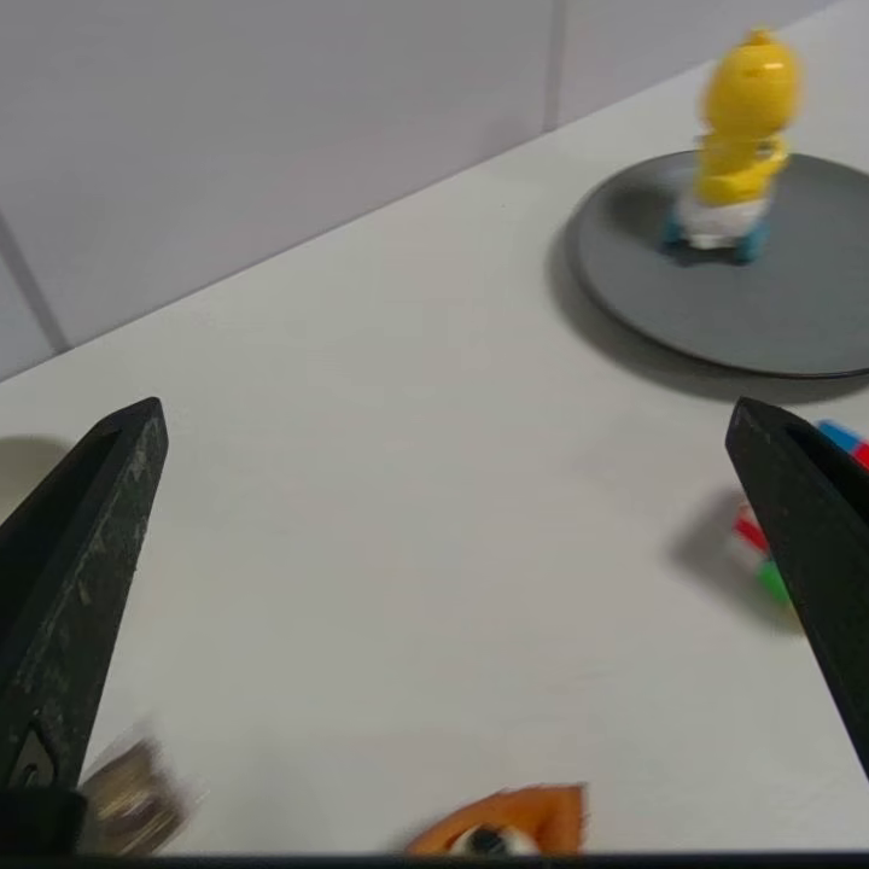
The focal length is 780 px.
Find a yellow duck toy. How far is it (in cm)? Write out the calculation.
Position in the image: (756, 82)
Edge pixels: (707, 134), (787, 156)
Size in the image = √((787 - 707)² + (156 - 134)²) = 83 px
Physical size ≈ 4.8 cm
Distance = focal length · physical size / size in the image = 780 · 4.8 / 83 = 45.1 cm
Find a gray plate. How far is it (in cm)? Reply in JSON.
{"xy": [847, 297], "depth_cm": 45.4}
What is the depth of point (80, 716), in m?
0.09
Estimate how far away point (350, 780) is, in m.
0.31
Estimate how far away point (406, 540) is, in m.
0.39
